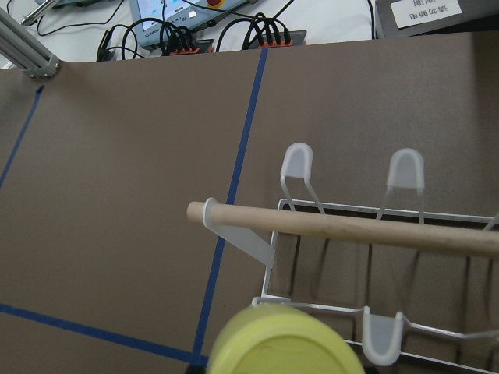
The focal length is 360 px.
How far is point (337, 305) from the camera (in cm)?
34.4
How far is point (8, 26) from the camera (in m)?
0.531
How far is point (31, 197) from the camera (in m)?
0.533
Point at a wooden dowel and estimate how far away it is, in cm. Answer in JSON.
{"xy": [466, 241], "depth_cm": 17.6}
